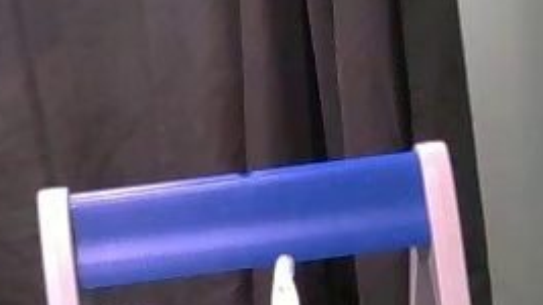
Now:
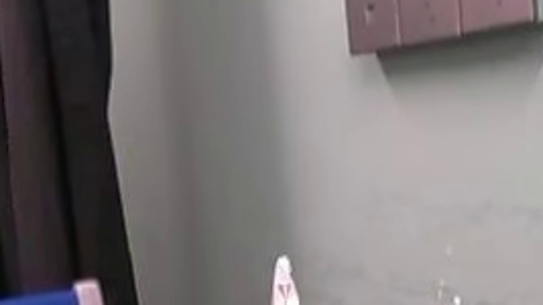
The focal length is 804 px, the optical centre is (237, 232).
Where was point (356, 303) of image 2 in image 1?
out of view
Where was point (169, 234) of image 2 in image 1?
[515, 113]
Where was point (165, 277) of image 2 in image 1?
[507, 165]
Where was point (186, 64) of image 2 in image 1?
out of view
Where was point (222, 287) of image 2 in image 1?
out of view
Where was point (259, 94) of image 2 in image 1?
out of view
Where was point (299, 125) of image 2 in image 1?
out of view
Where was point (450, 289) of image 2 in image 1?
out of view
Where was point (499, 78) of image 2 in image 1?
out of view
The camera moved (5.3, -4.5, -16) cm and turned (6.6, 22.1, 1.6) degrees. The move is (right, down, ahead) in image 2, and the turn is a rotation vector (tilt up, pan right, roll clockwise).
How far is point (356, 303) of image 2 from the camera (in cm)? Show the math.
Match in image 1: out of view, so can't triangulate
Depth by eye ≈ 106.4 cm
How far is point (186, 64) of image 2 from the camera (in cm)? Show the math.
Match in image 1: out of view, so can't triangulate
Depth by eye ≈ 134.9 cm
